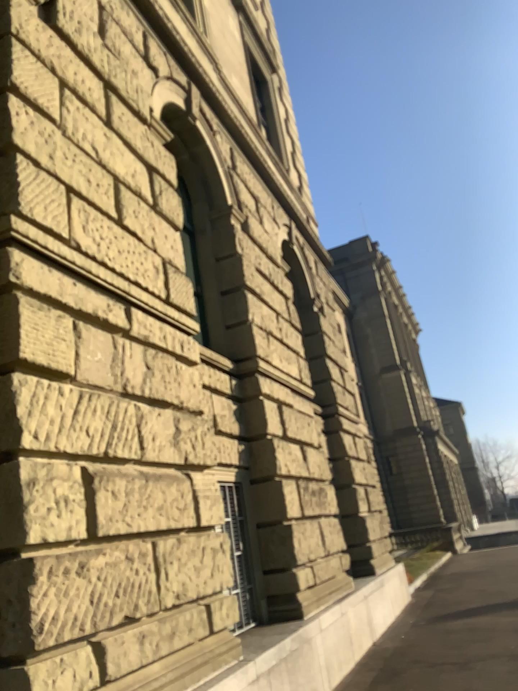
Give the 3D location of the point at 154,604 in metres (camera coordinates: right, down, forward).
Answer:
(-0.69, 1.77, 3.76)

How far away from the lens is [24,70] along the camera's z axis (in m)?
4.17

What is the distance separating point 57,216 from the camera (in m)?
3.98

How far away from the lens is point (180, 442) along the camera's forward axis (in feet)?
15.6

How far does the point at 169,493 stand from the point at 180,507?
0.63 ft

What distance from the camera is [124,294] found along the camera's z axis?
4.59 meters

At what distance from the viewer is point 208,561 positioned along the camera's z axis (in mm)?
4691

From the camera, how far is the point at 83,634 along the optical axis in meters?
3.12

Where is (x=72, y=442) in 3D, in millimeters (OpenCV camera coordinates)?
(-1145, 647, 3502)

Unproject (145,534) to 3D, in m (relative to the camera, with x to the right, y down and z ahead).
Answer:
(-0.78, 1.37, 3.95)

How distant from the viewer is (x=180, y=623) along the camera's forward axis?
13.2 ft

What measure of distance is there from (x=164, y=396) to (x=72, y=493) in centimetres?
147

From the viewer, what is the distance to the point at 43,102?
4.31 m

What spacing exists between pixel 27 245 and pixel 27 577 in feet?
6.42

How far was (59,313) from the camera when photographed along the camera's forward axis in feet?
12.2
